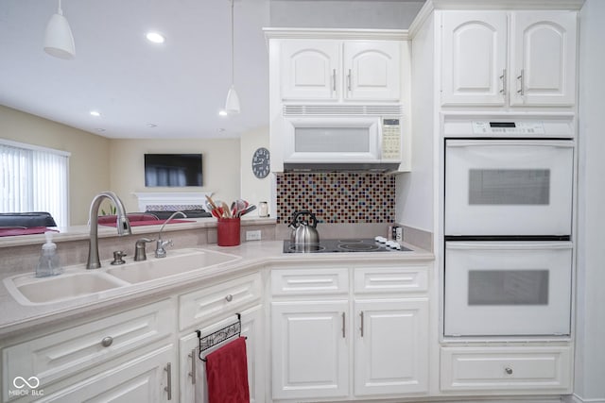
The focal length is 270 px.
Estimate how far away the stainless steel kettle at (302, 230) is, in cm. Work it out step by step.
Opposite edges: (305, 209), (305, 246)
Actual size ≈ 24.1 cm
Size in pixels = 246 - 209 = 37 px
Depth = focal length × actual size / size in pixels = 270 × 24.1 / 37 = 175.9 cm
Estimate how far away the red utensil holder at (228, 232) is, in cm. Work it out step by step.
Opposite edges: (228, 218), (228, 246)
Actual size ≈ 19.3 cm
Size in pixels = 246 - 218 = 28 px
Depth = focal length × actual size / size in pixels = 270 × 19.3 / 28 = 186.1 cm
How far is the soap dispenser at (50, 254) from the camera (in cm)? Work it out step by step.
Opposite edges: (49, 230), (48, 277)
Actual size ≈ 19.9 cm
Size in pixels = √((49 - 48)² + (277 - 230)²) = 47 px
Depth = focal length × actual size / size in pixels = 270 × 19.9 / 47 = 114.3 cm
